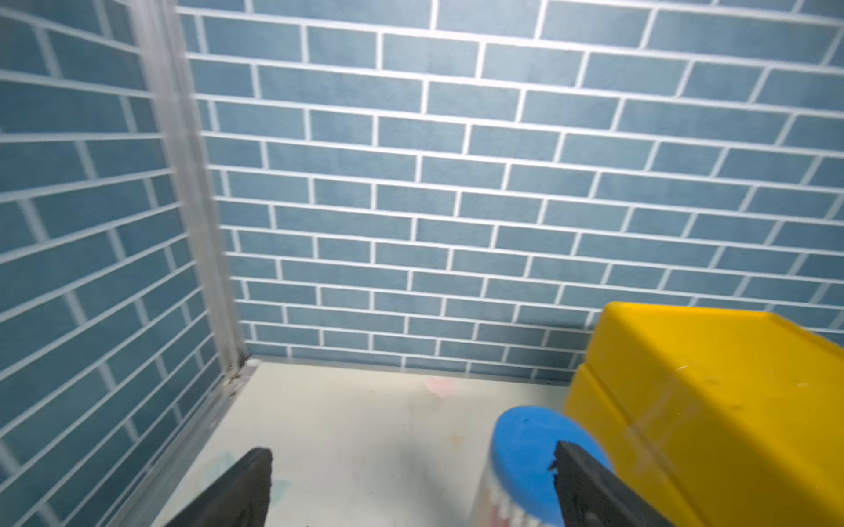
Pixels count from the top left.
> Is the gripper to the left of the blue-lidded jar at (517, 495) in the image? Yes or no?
yes
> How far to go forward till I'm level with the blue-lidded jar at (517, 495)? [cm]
3.0cm
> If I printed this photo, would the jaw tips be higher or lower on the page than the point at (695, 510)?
higher
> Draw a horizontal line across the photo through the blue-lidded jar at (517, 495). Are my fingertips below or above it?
above
